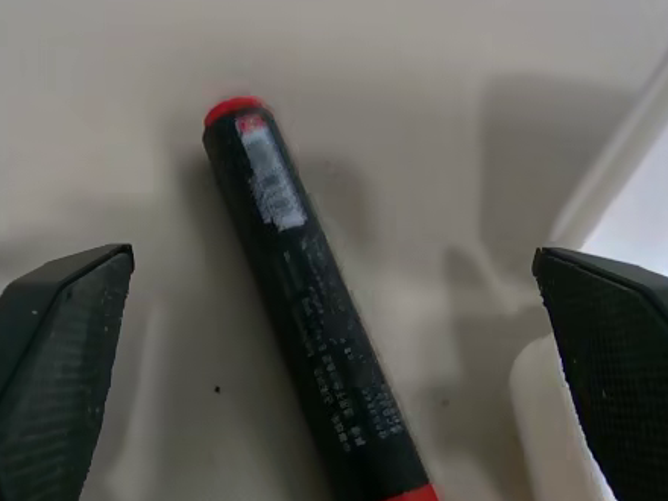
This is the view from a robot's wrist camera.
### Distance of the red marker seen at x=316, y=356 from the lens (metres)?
0.109 m

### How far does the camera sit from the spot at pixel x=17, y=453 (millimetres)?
60 mm

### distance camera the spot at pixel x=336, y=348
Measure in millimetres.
109 mm

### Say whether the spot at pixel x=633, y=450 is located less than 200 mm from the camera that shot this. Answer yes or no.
Yes

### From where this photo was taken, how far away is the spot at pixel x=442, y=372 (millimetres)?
125 mm

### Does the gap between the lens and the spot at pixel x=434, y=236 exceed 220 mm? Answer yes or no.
No

